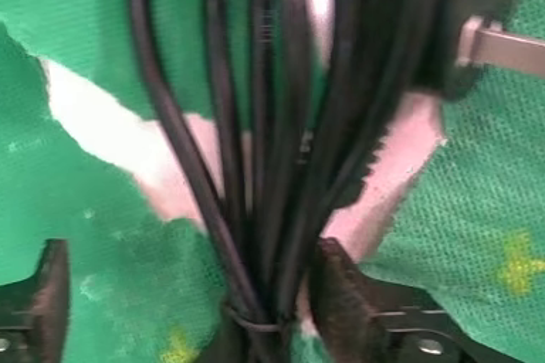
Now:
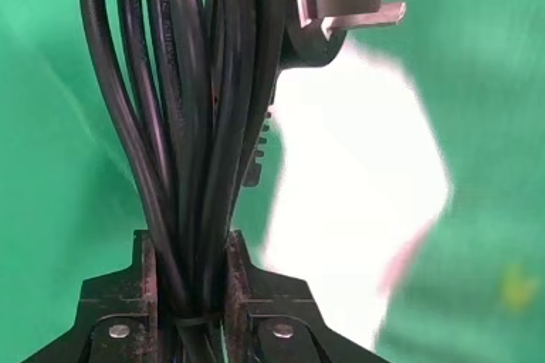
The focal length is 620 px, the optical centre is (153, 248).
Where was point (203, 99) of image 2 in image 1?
moved
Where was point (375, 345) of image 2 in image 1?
hidden
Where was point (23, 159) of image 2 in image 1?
out of view
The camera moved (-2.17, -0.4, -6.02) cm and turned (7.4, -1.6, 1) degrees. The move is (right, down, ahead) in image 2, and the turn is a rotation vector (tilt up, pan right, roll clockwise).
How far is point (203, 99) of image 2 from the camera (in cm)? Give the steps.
Match in image 1: it moved, so can't triangulate
Estimated depth ≈ 13.8 cm
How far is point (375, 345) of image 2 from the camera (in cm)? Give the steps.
Match in image 1: hidden, so can't triangulate
Estimated depth ≈ 22.2 cm
